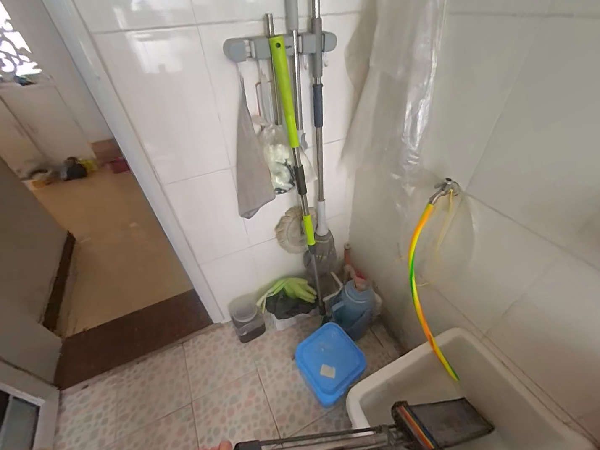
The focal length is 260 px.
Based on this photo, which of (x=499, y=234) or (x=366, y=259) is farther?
(x=366, y=259)

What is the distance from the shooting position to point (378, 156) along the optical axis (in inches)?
34.77

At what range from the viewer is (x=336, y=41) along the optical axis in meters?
0.785

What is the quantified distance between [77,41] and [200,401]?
4.408ft

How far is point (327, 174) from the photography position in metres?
1.080

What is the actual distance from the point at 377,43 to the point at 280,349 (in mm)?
1345

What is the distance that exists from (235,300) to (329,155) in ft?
2.854

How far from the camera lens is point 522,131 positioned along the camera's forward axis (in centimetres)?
60.8

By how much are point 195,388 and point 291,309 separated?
1.844ft

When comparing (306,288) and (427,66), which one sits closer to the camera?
(427,66)

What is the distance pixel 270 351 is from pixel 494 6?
4.965ft

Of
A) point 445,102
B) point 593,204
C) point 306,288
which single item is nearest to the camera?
point 593,204

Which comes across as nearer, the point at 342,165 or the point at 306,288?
the point at 342,165

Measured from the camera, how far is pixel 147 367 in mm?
1284

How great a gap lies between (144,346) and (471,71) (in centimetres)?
182.8

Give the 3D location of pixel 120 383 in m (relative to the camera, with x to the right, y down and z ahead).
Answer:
(-0.849, 0.749, 1.234)

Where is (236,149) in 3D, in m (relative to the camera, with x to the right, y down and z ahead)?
(-0.209, -0.251, 0.862)

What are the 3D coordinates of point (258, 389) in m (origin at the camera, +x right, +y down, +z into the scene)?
(-0.190, 0.753, 1.194)

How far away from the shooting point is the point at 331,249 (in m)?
1.298

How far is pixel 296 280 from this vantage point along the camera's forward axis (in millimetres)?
1367

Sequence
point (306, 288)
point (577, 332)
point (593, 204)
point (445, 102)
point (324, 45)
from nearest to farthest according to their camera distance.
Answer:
1. point (593, 204)
2. point (577, 332)
3. point (324, 45)
4. point (445, 102)
5. point (306, 288)

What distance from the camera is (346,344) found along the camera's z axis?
1.070 m

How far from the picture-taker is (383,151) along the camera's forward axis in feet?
2.770
